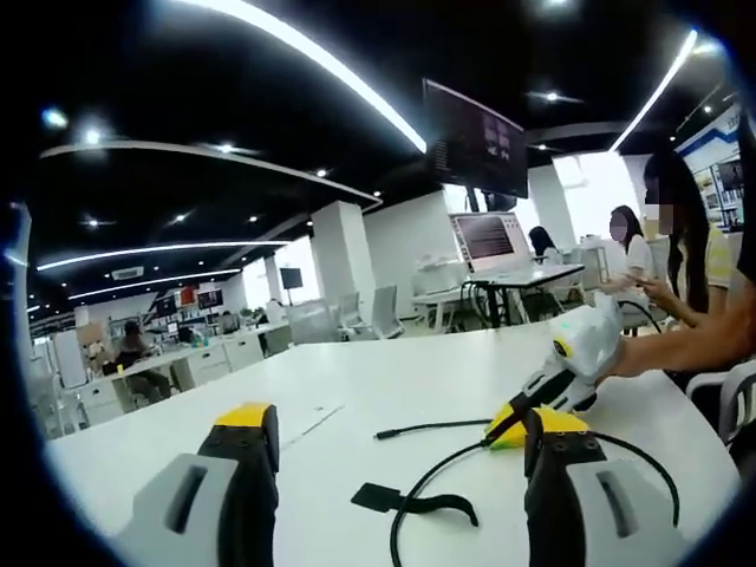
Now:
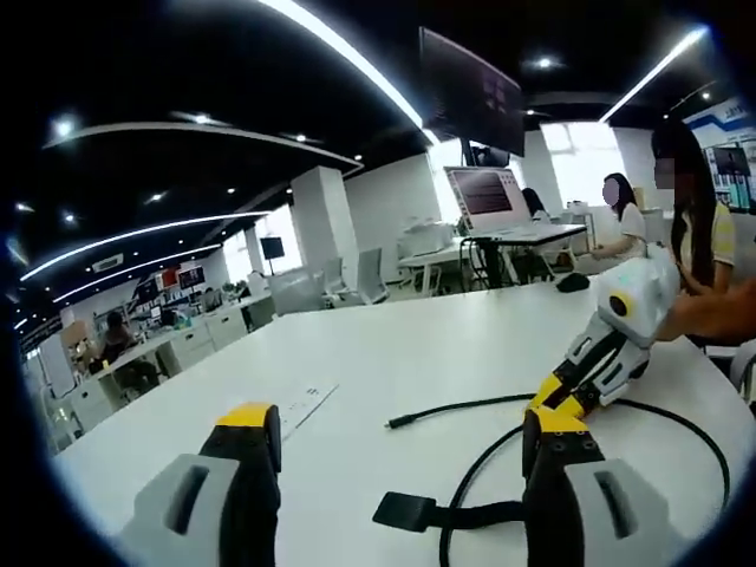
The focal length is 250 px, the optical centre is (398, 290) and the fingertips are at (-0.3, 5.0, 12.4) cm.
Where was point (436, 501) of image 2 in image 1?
[400, 492]
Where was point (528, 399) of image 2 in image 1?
[487, 424]
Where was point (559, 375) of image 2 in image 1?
[513, 404]
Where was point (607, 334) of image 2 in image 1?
[560, 372]
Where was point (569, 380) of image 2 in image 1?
[521, 409]
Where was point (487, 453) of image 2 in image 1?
[442, 463]
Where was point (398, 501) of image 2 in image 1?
[373, 490]
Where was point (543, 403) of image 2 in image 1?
[497, 427]
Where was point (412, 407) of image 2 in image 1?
[399, 424]
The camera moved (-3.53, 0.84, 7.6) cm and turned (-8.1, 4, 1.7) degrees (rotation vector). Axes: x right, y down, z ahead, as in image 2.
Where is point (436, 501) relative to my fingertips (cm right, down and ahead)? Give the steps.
Same point in image 1: (400, 492)
Lens distortion: large, but it has little effect on this depth
With the camera's turn undone = (400, 492) rotated by (8.1, -4, -1.7) degrees = (388, 440)
Parallax in y = 440 - 501 = -61 px
Pixels from centre = 440 - 290 = 150 px
Depth = (focal length · move down - pixels from centre · move ahead) / parallax = (250 · 0.84 - 150 · 7.6) / (-61) = (210 - 1140) / (-61) = -930 / (-61) = 15.2 cm
Right of the camera ≈ 3.2 cm
Down from the camera ≈ 17.7 cm
From the fingertips = (right, down, depth) - fingertips = (3.2, 17.7, 15.2) - (-0.3, 5.0, 12.4) = (3.5, 12.7, 2.8) cm
Would the fingertips close on that exact spot? no
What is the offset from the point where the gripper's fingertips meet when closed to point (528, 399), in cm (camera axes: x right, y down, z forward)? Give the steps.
Same point in image 1: (487, 424)
Lens distortion: too large to triangulate
Depth ≈ 23.6 cm
Right of the camera ≈ 14.8 cm
Down from the camera ≈ 12.4 cm
From the fingertips = (right, down, depth) - fingertips = (14.8, 12.4, 23.6) - (-0.3, 5.0, 12.4) = (15.1, 7.4, 11.2) cm
Would the fingertips close on that exact spot? no
